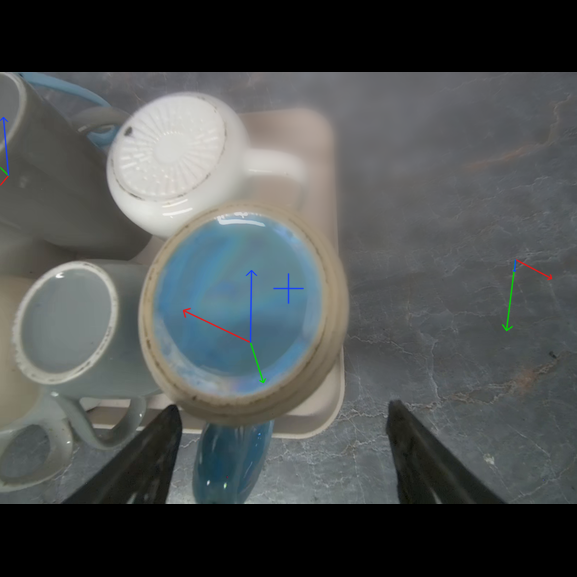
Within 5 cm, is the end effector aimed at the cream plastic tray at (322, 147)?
No
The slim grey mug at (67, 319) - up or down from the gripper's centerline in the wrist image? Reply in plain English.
Shift up.
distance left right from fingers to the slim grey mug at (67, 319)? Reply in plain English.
It comes to 9.7 cm left.
